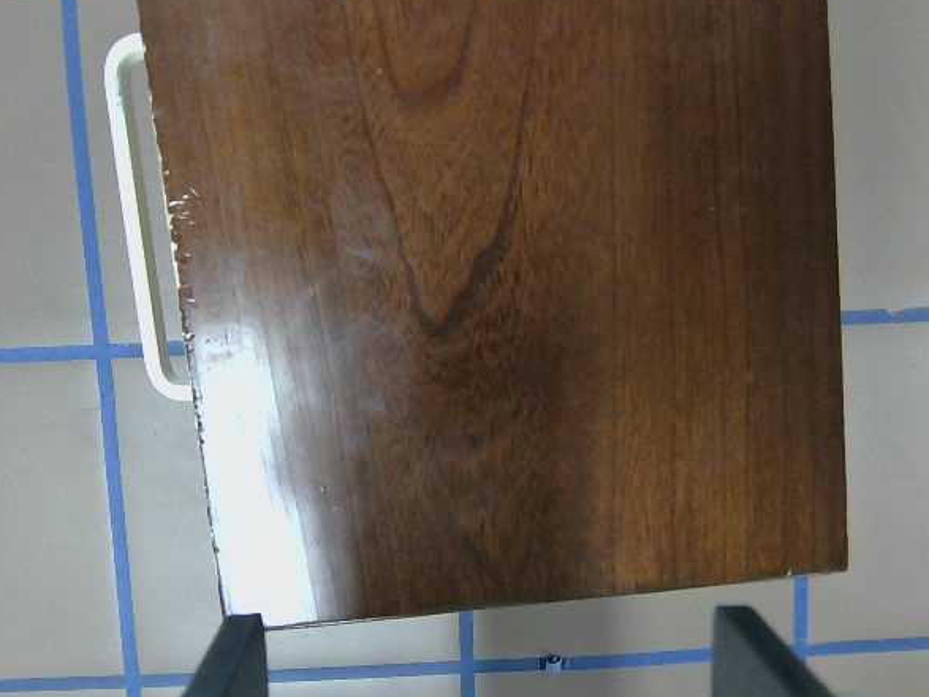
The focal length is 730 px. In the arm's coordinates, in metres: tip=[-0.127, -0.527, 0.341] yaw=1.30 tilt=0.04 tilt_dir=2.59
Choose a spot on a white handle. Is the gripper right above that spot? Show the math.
White handle: pixel (125, 57)
Where the gripper would land: (455, 479)
Error right in the picture ≈ -0.145 m
Error up in the picture ≈ 0.186 m
Picture right, in the arm's axes = (cos(yaw), sin(yaw)) = (cos(1.30), sin(1.30)) = (0.267, 0.964)
Picture up, in the arm's axes = (-sin(yaw), cos(yaw)) = (-0.964, 0.267)
Move = error right × picture right + error up × picture up = -0.145 × (0.267, 0.964) + 0.186 × (-0.964, 0.267) = (-0.218, -0.090) m
Goal = tip + move = (-0.127, -0.527) + (-0.218, -0.090) = (-0.345, -0.617) m
Distance to move = √((-0.218)² + (-0.090)²) = 0.236 m
Lined up (within 0.02 m)? 0.236 ≥ 0.02, so no
